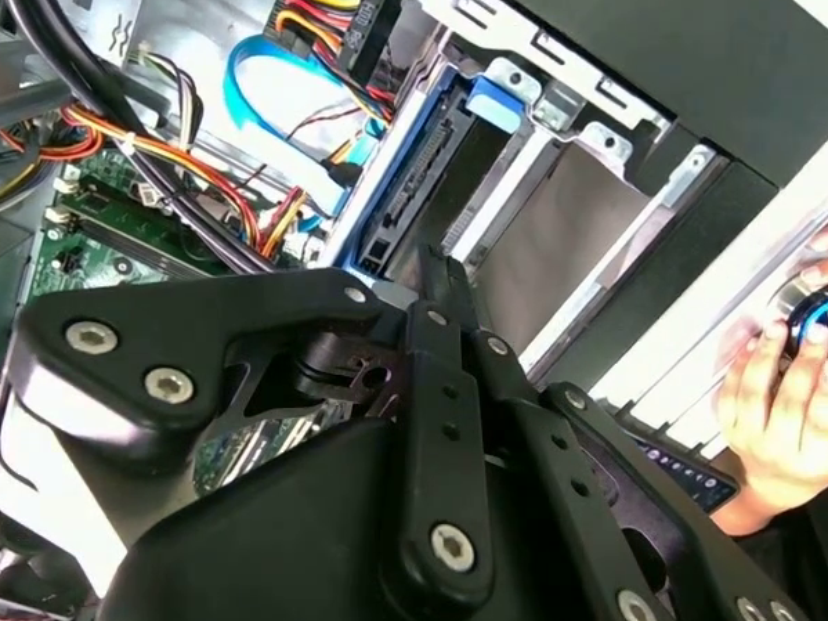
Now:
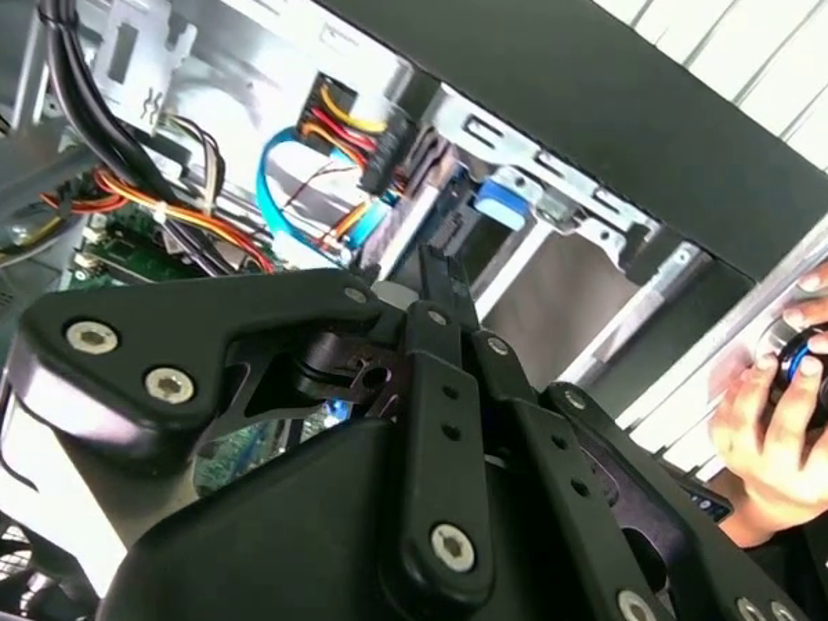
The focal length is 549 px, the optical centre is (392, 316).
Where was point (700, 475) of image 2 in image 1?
[704, 452]
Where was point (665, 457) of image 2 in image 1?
[669, 432]
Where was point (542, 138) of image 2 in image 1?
[539, 13]
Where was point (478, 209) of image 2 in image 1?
[470, 110]
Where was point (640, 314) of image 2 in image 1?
[648, 231]
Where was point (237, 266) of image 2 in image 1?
[218, 217]
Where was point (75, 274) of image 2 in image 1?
[47, 234]
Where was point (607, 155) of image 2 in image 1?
[613, 33]
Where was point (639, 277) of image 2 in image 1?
[648, 187]
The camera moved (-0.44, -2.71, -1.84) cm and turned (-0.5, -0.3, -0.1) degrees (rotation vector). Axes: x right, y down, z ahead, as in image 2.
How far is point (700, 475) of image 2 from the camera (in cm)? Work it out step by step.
Same point in image 1: (704, 452)
Lens distortion: small
With the camera's turn undone = (704, 452) rotated by (0.5, 0.3, 0.1) degrees = (707, 448)
Parallax in y = 448 - 475 = -27 px
Pixels from centre = 448 - 316 = 132 px
Depth = (focal length * move down - pixels from centre * move ahead) / parallax = (549 * (-2.71) - 132 * (-1.84)) / (-27) = (-1487.79 - (-242.88)) / (-27) = -1244.91 / (-27) = 46.1 cm
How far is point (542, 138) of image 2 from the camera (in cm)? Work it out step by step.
Same point in image 1: (539, 13)
Lens distortion: small
With the camera's turn undone = (539, 13) rotated by (0.5, 0.3, 0.1) degrees = (543, 7)
Parallax in y = 7 - 138 = -131 px
Pixels from centre = 7 - 316 = -309 px
Depth = (focal length * move down - pixels from centre * move ahead) / parallax = (549 * (-2.71) - (-309) * (-1.84)) / (-131) = (-1487.79 - 568.56) / (-131) = -2056.35 / (-131) = 15.7 cm
